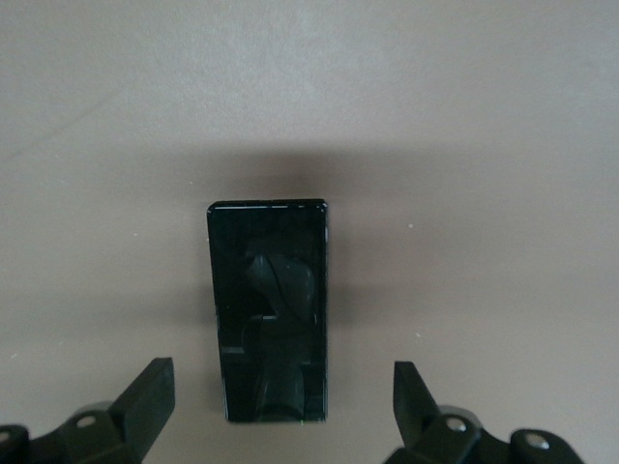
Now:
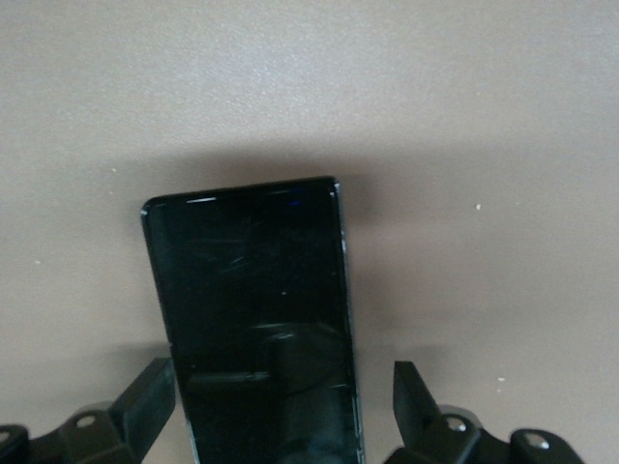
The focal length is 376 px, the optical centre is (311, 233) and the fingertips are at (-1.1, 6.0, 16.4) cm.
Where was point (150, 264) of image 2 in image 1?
[209, 253]
